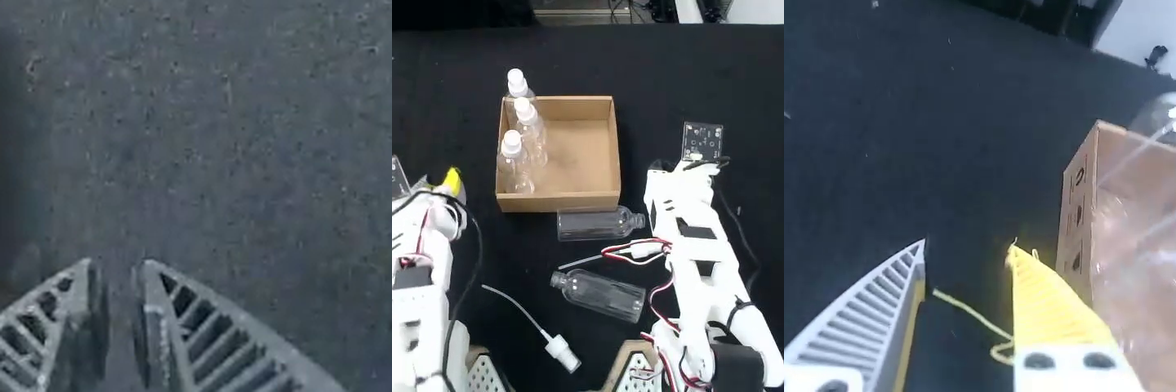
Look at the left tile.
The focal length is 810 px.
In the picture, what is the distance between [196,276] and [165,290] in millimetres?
55

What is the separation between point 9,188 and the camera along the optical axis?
0.622ft

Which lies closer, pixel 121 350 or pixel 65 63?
pixel 121 350

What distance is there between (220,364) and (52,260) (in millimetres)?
80

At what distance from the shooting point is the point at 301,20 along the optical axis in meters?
0.207

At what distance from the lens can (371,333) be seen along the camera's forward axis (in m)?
0.173

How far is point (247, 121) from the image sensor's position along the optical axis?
0.195 meters

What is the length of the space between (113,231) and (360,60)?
0.246 feet

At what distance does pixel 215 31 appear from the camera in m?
0.206

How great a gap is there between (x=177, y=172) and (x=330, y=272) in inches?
1.65

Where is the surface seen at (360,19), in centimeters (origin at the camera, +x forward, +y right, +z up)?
(20.6, 4.2, 4.5)

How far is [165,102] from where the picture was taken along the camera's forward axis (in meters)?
0.198

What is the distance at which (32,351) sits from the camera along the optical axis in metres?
0.111

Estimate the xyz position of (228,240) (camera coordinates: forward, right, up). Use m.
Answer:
(0.183, 0.007, -0.010)

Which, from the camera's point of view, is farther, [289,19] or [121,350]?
[289,19]

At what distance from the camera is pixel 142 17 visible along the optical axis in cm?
20.9

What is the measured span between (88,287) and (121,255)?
0.186 feet

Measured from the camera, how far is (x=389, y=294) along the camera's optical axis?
0.579 ft

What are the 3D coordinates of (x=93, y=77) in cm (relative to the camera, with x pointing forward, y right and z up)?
(20.1, -2.6, 3.0)

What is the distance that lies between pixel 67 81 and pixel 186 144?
0.116 feet
